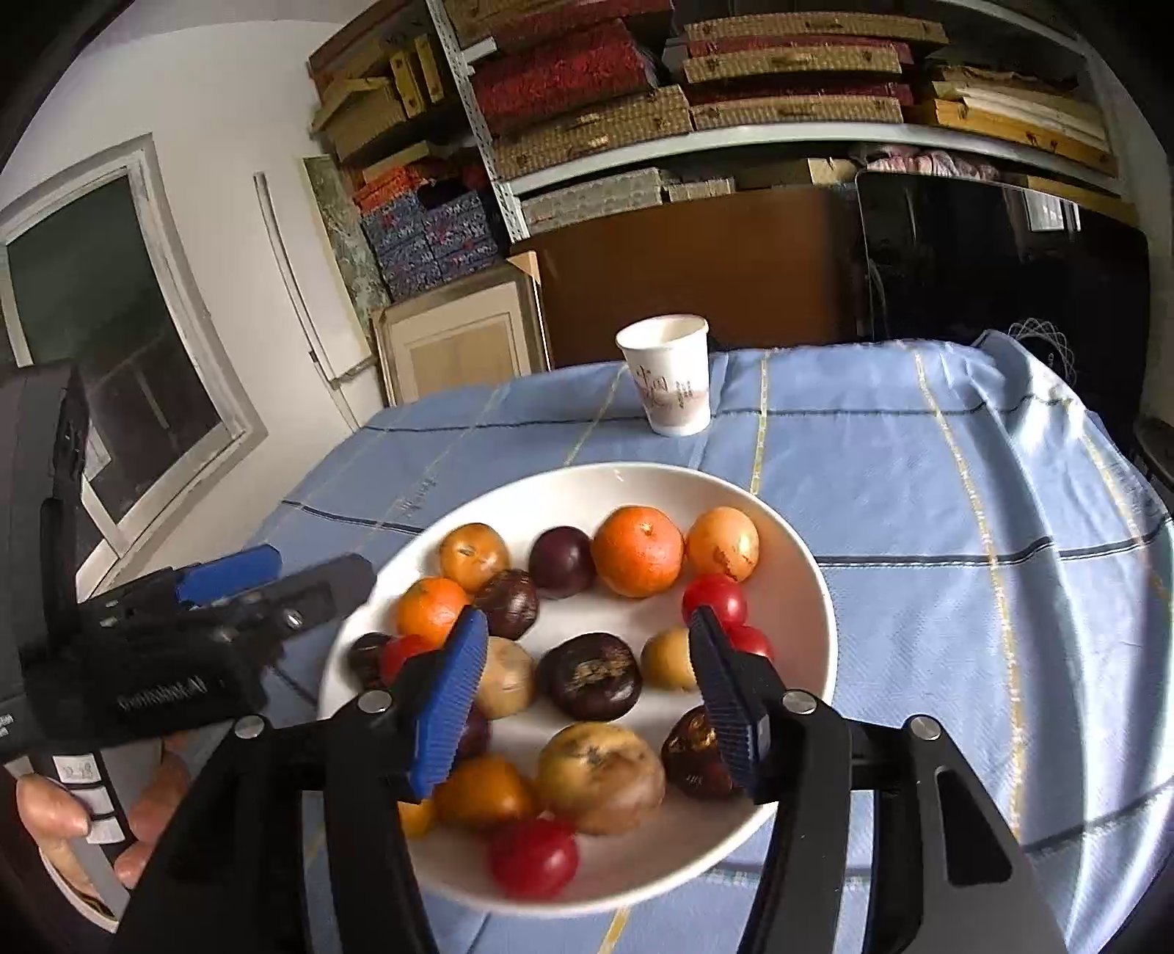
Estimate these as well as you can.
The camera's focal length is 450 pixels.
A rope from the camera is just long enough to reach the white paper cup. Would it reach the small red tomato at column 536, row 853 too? Yes.
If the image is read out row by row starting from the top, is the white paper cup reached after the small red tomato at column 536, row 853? No.
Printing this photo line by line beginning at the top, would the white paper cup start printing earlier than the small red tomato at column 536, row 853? Yes.
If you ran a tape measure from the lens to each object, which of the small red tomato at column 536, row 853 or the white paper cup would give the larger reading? The white paper cup.
